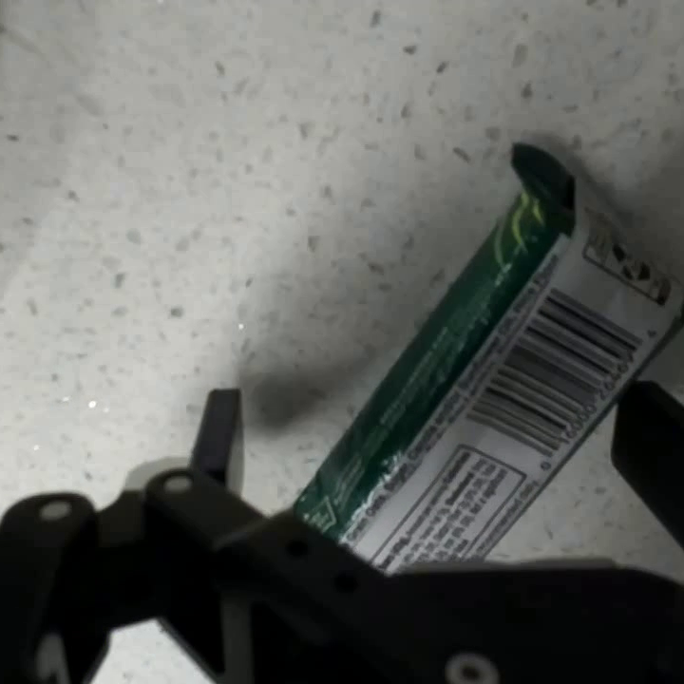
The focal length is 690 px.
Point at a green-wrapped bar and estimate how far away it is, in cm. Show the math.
Location: (501, 380)
Edge pixels: (417, 331), (588, 436)
Apparent size = √((588 - 417)² + (436 - 331)²) = 201 px
Actual size ≈ 4.3 cm
Distance = focal length · actual size / apparent size = 690 · 4.3 / 201 = 14.8 cm
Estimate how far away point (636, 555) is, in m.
0.199
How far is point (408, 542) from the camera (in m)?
0.158
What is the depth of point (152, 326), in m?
0.155
